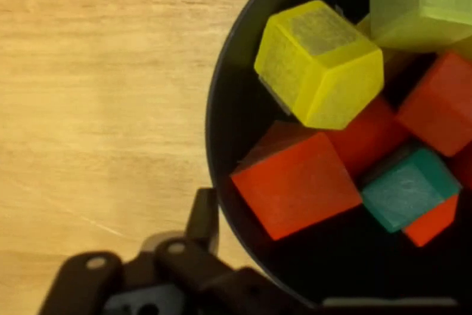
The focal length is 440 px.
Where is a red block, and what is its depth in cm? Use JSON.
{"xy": [298, 185], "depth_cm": 18.8}
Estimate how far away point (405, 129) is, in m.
0.20
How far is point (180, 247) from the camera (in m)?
0.11
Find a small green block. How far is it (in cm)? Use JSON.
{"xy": [409, 188], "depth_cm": 18.7}
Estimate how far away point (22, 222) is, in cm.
28.7
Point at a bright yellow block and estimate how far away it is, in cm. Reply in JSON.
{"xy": [320, 63], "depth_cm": 15.6}
